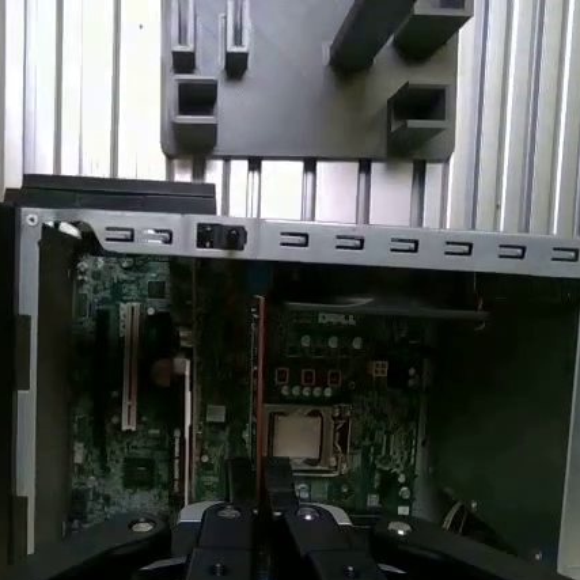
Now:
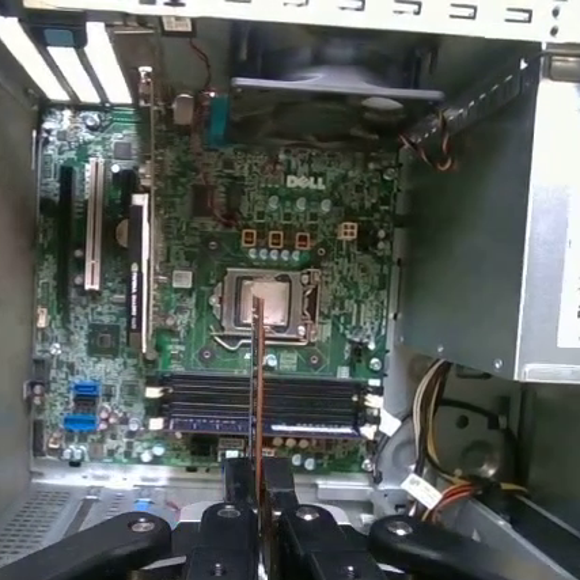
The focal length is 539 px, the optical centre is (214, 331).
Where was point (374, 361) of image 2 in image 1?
[403, 490]
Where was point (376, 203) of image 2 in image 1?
[406, 337]
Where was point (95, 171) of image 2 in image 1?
[131, 315]
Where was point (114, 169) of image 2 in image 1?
[150, 311]
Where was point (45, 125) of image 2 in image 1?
[80, 265]
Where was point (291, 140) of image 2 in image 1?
hidden
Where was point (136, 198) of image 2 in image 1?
[177, 363]
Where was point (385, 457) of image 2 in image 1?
hidden
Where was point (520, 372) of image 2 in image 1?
[564, 569]
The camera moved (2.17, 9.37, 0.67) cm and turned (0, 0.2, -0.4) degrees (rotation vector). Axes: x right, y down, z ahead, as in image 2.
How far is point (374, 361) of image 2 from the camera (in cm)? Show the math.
In image 1: (403, 490)
Lens distortion: small
Without the rotation = (403, 490) rotated by (0, -0.2, 0.4) degrees = (400, 491)
Parallax in y = 491 - 361 = 130 px
Pixels from centre = 491 - 331 = 160 px
Depth = (focal length × move down - pixels from centre × move ahead) / parallax = (539 × 9.37 - 160 × 0.67) / 130 = (5050.43 - 107.2) / 130 = 4943.23 / 130 = 38.0 cm
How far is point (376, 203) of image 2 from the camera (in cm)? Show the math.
In image 1: (406, 337)
Lens distortion: small
Without the rotation = (406, 337) rotated by (0, -0.2, 0.4) degrees = (404, 338)
Parallax in y = 338 - 203 = 135 px
Pixels from centre = 338 - 331 = 7 px
Depth = (focal length × move down - pixels from centre × move ahead) / parallax = (539 × 9.37 - 7 × 0.67) / 135 = (5050.43 - 4.69) / 135 = 5045.74 / 135 = 37.4 cm
